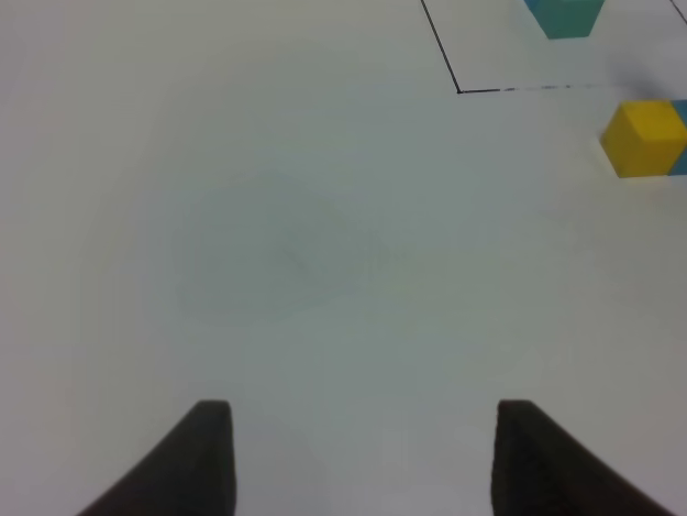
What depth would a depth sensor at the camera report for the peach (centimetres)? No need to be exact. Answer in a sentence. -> I can't spot any peach.
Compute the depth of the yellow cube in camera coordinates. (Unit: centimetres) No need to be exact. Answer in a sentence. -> From where the picture was taken, the yellow cube is about 41 centimetres away.
